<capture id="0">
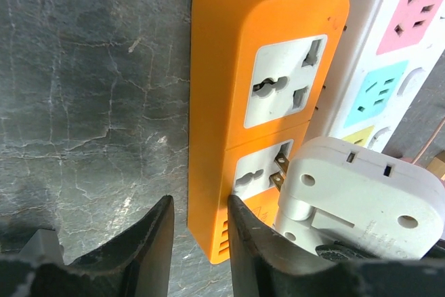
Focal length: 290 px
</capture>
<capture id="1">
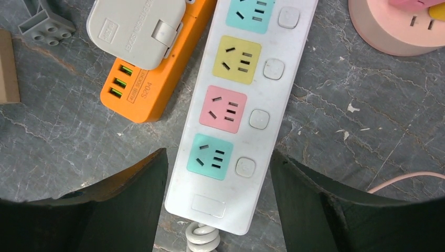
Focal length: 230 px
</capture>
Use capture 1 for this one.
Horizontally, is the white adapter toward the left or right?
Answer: left
